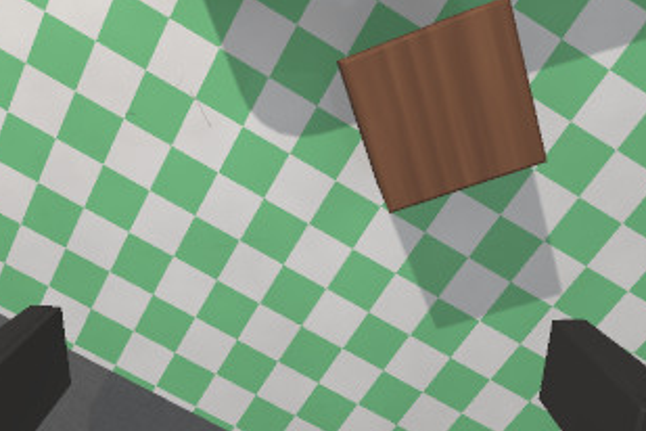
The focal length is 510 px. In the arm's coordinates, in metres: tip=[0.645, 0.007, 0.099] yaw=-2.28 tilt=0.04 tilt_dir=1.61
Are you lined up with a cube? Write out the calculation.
Cube: at (446, 105)
Spot straight below the gripper: (313, 203)
Offset right in the image ≈ 0.041 m
Offset up in the image ≈ 0.047 m
Image right, in the arm's axes = (cos(yaw), sin(yaw)) = (cos(-2.28), sin(-2.28)) = (-0.651, -0.759)
Image up, in the arm's axes = (-sin(yaw), cos(yaw)) = (0.759, -0.651)
Move = offset right × image right + offset up × image up = 0.041 × (-0.651, -0.759) + 0.047 × (0.759, -0.651) = (0.009, -0.062) m
Target = tip + move = (0.645, 0.007) + (0.009, -0.062) = (0.654, -0.055) m
Distance to move = √(0.009² + (-0.062)²) = 0.063 m
Lined up (within 0.02 m)? 0.063 ≥ 0.02, so no
